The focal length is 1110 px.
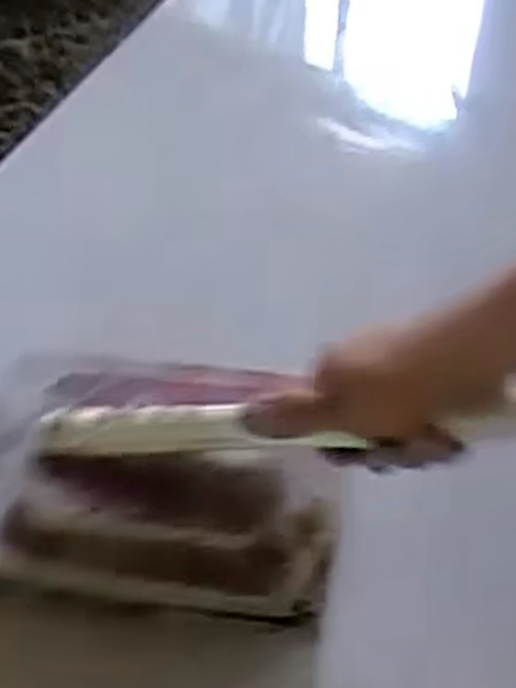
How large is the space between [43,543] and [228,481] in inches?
4.28

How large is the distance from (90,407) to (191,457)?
0.068m

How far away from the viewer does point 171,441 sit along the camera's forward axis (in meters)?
0.623

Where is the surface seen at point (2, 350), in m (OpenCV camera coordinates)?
(-0.203, 0.006, 0.893)

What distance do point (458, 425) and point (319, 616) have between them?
0.136 meters

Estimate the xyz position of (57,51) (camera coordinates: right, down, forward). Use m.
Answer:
(-0.167, -0.241, 0.964)

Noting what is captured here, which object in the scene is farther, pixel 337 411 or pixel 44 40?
pixel 44 40

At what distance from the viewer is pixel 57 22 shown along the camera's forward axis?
38.30 inches

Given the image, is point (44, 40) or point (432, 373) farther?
point (44, 40)

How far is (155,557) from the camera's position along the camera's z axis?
608 mm

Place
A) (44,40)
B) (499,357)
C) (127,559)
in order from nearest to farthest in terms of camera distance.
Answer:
(499,357) < (127,559) < (44,40)

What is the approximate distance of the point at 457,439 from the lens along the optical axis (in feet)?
1.869

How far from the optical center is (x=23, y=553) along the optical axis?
0.613m

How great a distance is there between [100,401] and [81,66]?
40.9 centimetres

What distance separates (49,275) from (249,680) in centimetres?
40.8

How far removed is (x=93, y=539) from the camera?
0.614 meters

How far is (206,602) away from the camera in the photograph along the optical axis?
60.4cm

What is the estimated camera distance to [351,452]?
599 mm

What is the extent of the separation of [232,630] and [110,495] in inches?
4.06

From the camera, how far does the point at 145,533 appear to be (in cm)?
61.1

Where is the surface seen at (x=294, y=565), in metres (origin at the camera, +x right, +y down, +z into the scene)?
(0.020, 0.122, 0.603)

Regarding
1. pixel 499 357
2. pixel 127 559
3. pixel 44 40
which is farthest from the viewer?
pixel 44 40
